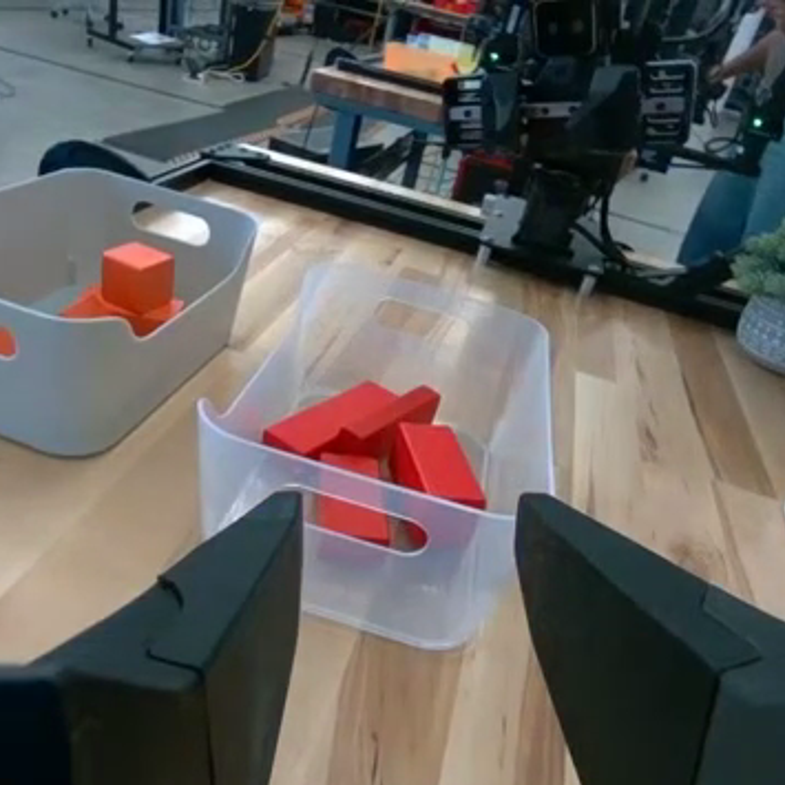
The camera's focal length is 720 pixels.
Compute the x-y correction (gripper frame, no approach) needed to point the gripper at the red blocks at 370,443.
left 0.4 centimetres, down 9.4 centimetres
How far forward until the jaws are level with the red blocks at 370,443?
around 25.6 centimetres
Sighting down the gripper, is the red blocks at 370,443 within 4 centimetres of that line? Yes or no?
no
